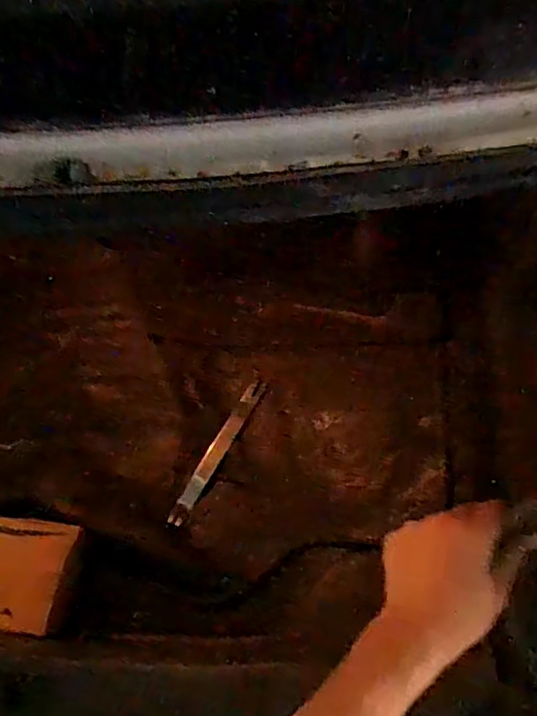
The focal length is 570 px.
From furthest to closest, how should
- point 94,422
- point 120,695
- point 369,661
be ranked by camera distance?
point 94,422, point 120,695, point 369,661

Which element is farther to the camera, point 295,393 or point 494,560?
point 295,393

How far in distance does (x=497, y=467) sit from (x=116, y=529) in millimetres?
491

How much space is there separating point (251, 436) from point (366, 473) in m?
0.165

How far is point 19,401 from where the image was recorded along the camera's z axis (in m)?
0.716

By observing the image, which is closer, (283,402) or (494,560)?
(494,560)

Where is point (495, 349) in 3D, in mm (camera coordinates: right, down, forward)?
(298, -11, 747)

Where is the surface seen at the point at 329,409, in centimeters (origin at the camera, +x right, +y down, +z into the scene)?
(8.5, 7.3, 80.2)

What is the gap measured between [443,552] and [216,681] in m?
0.345

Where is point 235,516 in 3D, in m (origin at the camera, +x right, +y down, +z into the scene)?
(-0.044, 0.213, 0.762)

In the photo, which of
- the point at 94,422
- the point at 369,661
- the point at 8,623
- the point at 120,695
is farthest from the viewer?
the point at 94,422

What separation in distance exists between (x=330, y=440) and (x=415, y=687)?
0.440m

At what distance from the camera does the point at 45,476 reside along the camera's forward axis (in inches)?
29.10

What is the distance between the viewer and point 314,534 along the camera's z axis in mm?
760

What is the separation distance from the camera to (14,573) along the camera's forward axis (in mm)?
695

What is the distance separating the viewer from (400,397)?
788 millimetres

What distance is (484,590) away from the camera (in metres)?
0.383

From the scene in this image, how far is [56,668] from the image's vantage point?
0.559 meters

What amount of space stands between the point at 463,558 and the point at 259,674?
1.113 feet

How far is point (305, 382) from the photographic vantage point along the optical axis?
2.667ft

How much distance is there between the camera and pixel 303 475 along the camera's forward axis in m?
0.785

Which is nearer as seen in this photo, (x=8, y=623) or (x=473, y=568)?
(x=473, y=568)

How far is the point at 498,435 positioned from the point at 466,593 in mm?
399
